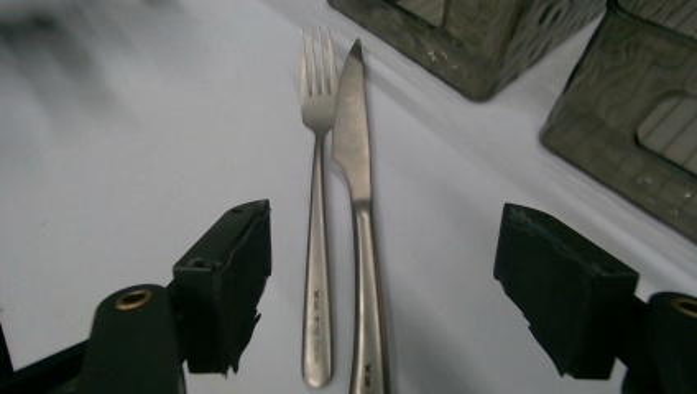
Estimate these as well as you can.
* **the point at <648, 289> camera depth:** 5.8 inches
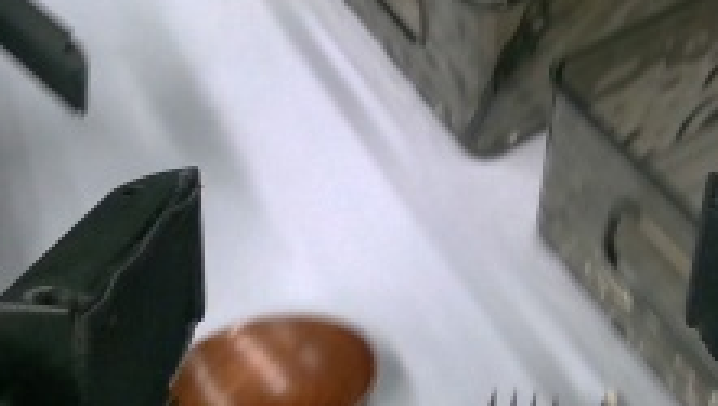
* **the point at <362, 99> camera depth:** 11.2 inches
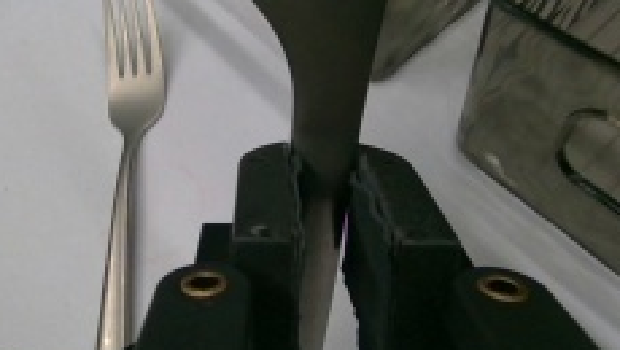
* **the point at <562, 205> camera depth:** 7.2 inches
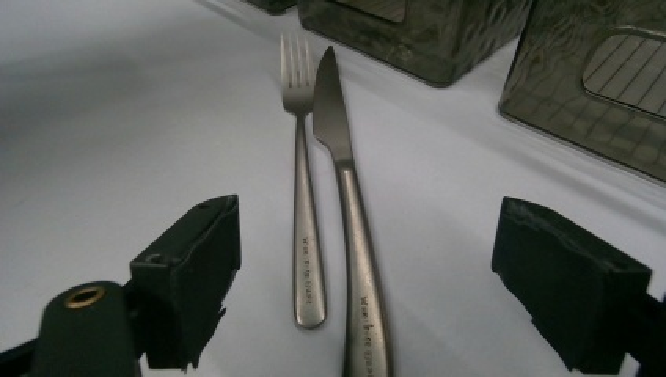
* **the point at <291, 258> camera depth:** 5.9 inches
